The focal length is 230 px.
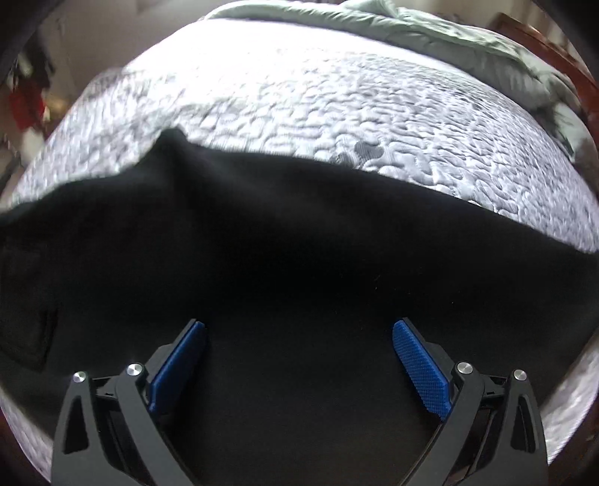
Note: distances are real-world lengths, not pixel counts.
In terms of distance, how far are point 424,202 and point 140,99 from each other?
1.268 feet

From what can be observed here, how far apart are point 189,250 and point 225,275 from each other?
0.023m

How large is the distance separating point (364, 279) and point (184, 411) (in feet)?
0.368

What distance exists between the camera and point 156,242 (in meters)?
0.106

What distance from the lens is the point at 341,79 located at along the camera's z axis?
239 mm

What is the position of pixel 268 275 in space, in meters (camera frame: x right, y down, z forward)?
(-0.015, 0.010, 0.110)

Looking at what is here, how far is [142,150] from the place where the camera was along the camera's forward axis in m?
0.157

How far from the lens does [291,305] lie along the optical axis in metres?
0.109

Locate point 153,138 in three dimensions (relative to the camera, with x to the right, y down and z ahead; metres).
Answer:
(-0.139, -0.111, 0.166)

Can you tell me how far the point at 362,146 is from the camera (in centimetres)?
16.8

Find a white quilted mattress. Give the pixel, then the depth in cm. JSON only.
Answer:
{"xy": [299, 93], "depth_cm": 21.2}

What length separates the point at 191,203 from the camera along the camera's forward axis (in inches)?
4.40

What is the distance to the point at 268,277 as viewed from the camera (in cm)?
11.0

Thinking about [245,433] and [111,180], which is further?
[111,180]

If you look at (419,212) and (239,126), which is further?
(239,126)

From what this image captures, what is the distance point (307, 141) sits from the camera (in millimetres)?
168

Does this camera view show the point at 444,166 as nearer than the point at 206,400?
No

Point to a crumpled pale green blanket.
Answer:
(411, 27)

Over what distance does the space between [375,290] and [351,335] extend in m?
0.027
